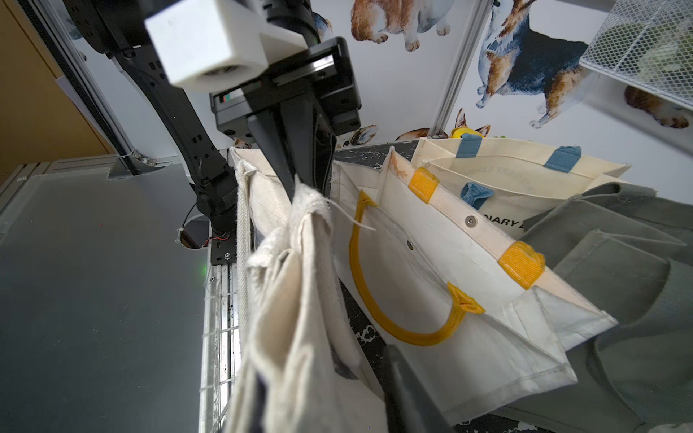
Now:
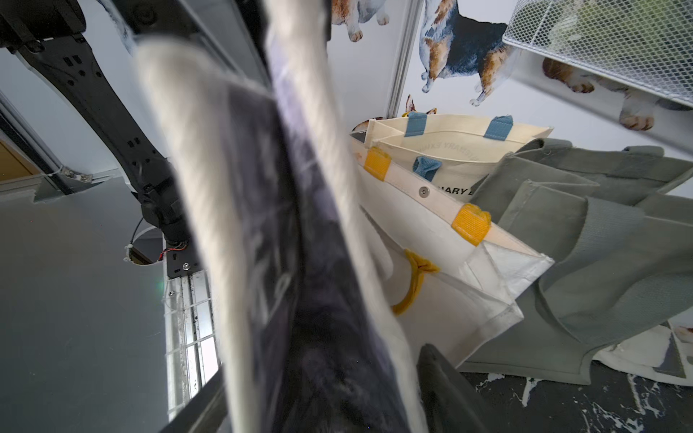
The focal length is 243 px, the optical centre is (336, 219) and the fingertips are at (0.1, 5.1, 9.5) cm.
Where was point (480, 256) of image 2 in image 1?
[530, 302]
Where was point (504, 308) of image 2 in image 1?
[555, 366]
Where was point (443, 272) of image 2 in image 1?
[487, 314]
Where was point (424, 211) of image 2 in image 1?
[468, 241]
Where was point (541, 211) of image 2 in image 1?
[608, 265]
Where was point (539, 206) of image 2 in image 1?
[606, 259]
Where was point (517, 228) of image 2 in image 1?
[575, 277]
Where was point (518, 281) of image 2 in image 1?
[569, 334]
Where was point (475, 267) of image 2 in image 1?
[523, 311]
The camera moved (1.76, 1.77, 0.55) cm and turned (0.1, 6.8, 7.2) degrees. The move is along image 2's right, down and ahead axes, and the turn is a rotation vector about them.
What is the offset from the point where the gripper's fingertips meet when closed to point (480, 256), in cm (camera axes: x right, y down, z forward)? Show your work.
Same point in image 1: (530, 302)
Lens distortion: small, but non-square pixels can throw off triangulation
Estimated depth ≈ 24.8 cm
Right of the camera ≈ 14.7 cm
Down from the camera ≈ 3.5 cm
From the fingertips = (right, down, depth) - fingertips = (14.7, 3.5, 24.8) - (0.1, 5.1, 9.5) = (14.6, -1.6, 15.3) cm
Would closing now pinch that exact spot? no
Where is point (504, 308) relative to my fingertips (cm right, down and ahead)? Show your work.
Same point in image 1: (555, 366)
Lens distortion: small, but non-square pixels can throw off triangulation
Estimated depth ≈ 20.7 cm
Right of the camera ≈ 14.4 cm
Down from the camera ≈ 7.1 cm
From the fingertips = (right, down, depth) - fingertips = (14.4, 7.1, 20.7) - (0.1, 5.1, 9.5) = (14.3, 2.0, 11.2) cm
Would closing now pinch that exact spot? no
